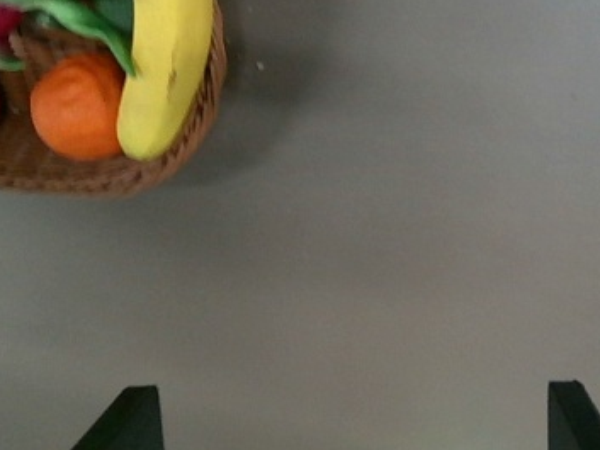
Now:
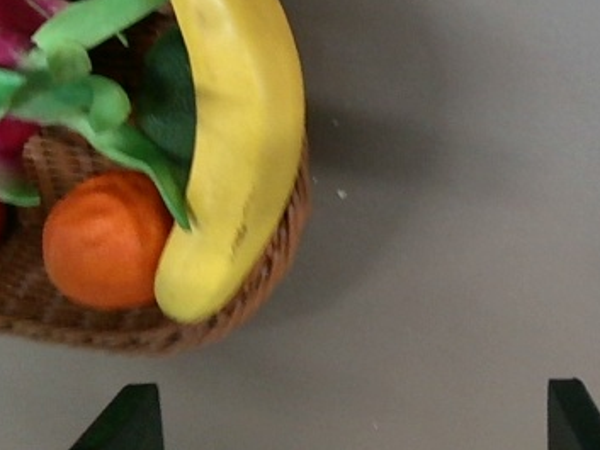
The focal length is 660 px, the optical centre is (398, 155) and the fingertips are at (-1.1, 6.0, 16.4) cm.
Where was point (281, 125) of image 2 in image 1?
out of view
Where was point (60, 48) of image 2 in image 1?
out of view
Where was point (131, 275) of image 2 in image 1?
[99, 127]
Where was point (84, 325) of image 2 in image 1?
[68, 176]
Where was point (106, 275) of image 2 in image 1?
[80, 127]
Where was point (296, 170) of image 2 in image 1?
[211, 31]
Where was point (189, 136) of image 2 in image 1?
[130, 11]
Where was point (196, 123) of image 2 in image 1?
out of view
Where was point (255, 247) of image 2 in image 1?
[187, 93]
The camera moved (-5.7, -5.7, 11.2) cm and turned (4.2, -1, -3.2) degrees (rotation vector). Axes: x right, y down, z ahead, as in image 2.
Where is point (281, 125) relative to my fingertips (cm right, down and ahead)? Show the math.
In image 1: out of view, so can't triangulate
Estimated depth ~ 25.8 cm
Right of the camera = (x - centre x) * depth / focal length = (281 - 398) * 25.8 / 660 = -4.6 cm
Down from the camera = (y - centre y) * depth / focal length = (125 - 155) * 25.8 / 660 = -1.2 cm
Offset = (right, down, depth) - fingertips = (-4.6, -1.2, 25.8) - (-1.1, 6.0, 16.4) = (-3.5, -7.2, 9.4) cm
If I closed now, would that point be between the fingertips? no
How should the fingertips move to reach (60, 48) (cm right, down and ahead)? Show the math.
In image 1: out of view, so can't triangulate
Estimated depth ~ 26.2 cm
Right of the camera = (x - centre x) * depth / focal length = (60 - 398) * 26.2 / 660 = -13.4 cm
Down from the camera = (y - centre y) * depth / focal length = (48 - 155) * 26.2 / 660 = -4.2 cm
Offset = (right, down, depth) - fingertips = (-13.4, -4.2, 26.2) - (-1.1, 6.0, 16.4) = (-12.3, -10.2, 9.8) cm
If I closed now, would that point be between the fingertips? no
